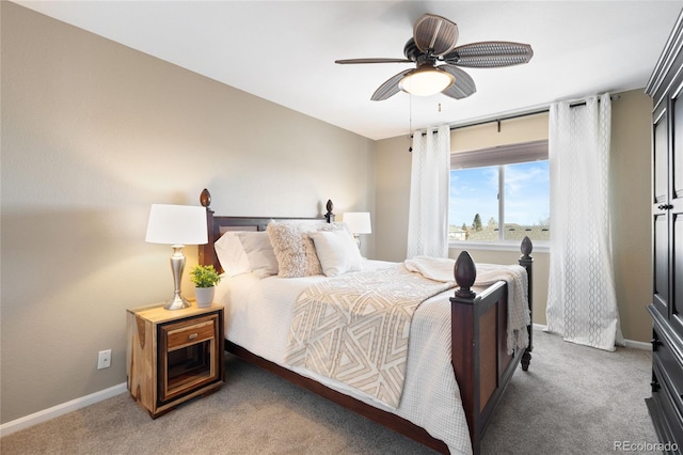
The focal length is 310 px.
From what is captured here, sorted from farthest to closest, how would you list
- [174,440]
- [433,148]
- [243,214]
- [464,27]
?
1. [433,148]
2. [243,214]
3. [464,27]
4. [174,440]

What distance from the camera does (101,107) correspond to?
222 cm

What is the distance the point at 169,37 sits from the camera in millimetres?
2252

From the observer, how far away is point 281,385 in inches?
93.4

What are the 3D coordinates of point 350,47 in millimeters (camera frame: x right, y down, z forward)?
(68, -1344, 2350)

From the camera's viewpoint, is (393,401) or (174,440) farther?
(174,440)

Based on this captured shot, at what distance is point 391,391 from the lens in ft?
4.97

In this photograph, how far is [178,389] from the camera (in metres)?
2.09

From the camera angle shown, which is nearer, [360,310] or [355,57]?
[360,310]

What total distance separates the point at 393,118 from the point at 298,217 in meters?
1.71

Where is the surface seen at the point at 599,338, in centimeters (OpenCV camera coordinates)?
(256, 110, 312)

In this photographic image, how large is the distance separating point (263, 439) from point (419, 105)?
337 centimetres

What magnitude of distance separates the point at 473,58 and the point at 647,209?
2.55 m

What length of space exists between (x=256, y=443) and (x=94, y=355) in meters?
1.36

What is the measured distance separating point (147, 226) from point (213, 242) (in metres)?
0.61

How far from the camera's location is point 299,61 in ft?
8.40

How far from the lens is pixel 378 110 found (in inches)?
144

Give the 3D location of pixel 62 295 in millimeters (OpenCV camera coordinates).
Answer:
(-1824, 443, 2055)

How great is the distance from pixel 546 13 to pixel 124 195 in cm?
312

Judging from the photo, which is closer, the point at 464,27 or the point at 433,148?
the point at 464,27

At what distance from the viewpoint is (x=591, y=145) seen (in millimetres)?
3217

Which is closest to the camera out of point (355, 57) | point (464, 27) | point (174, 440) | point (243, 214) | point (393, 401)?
point (393, 401)

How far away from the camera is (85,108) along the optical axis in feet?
7.07
